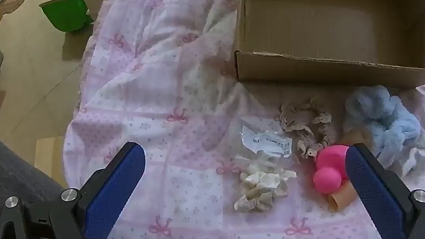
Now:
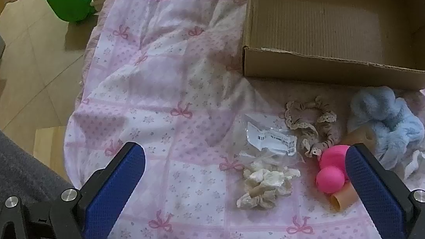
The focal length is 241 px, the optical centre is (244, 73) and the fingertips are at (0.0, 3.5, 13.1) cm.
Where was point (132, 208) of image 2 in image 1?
[131, 213]
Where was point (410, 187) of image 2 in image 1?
[409, 186]
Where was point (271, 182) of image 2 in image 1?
[267, 184]
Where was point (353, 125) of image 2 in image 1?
[349, 125]
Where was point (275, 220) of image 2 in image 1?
[273, 221]
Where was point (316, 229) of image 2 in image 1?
[315, 230]
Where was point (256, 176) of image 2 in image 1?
[252, 179]
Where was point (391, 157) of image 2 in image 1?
[387, 155]
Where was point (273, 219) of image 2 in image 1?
[270, 221]
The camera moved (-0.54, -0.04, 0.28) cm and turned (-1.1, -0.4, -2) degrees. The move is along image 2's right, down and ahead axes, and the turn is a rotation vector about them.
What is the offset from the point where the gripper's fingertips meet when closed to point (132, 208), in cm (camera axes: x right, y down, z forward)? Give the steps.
Match in image 1: (131, 213)
Lens distortion: too large to triangulate
Depth by eye ≈ 18.9 cm
Right of the camera ≈ -10.9 cm
Down from the camera ≈ 13.1 cm
From the fingertips = (right, down, depth) - fingertips = (-10.9, 13.1, 18.9) - (0.0, 3.5, 13.1) = (-10.9, 9.6, 5.8) cm
Between the fingers? no
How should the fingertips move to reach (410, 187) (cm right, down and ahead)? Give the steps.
Match in image 1: (409, 186)
Lens distortion: too large to triangulate
Depth by eye ≈ 20.3 cm
Right of the camera ≈ 18.9 cm
Down from the camera ≈ 13.0 cm
From the fingertips = (right, down, depth) - fingertips = (18.9, 13.0, 20.3) - (0.0, 3.5, 13.1) = (18.9, 9.5, 7.2) cm
Between the fingers? no
